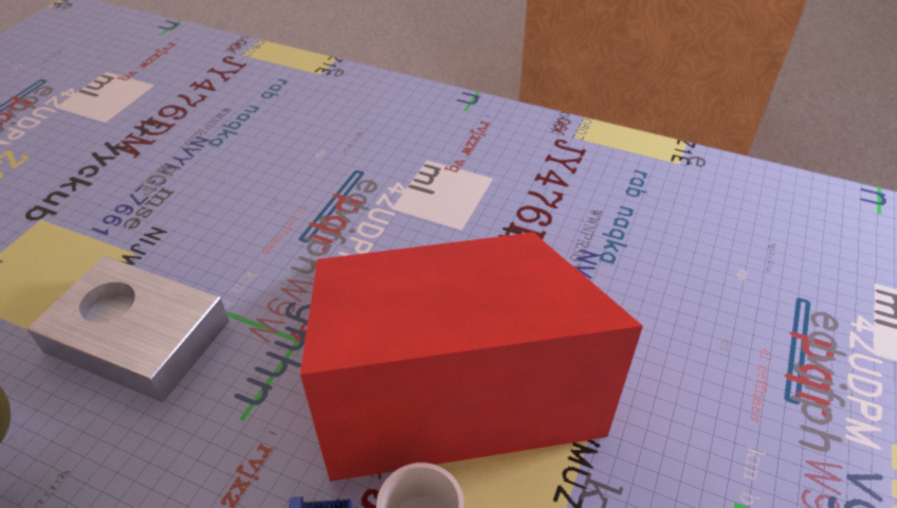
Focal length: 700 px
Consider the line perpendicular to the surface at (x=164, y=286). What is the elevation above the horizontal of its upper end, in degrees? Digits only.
90
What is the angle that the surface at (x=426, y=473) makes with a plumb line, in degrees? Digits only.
1
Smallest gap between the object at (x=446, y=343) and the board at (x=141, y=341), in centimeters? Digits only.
4.6
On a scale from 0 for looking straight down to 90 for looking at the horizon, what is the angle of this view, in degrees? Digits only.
44
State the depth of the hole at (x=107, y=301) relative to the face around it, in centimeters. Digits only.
0.9
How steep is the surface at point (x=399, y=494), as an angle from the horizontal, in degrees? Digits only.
89
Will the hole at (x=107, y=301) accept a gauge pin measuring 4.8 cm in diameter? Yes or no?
no
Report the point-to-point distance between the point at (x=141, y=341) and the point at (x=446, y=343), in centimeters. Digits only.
15.9
